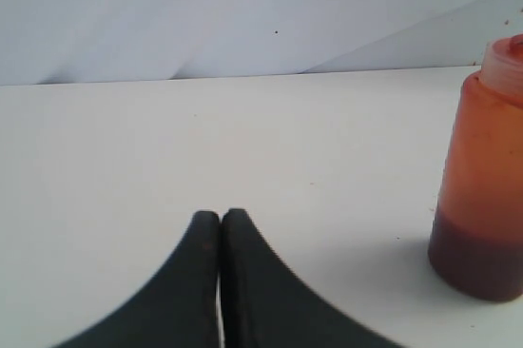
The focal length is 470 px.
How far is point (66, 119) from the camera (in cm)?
61.3
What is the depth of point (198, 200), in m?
0.444
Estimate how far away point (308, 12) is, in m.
0.662
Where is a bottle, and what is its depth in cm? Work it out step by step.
Position in the image: (482, 206)
Endpoints: (475, 71), (475, 297)
Span in the image = 297 − 71 = 226 px
Real span ≈ 15.3 cm
Depth = focal length × real span / span in the image = 470 × 15.3 / 226 = 31.8 cm
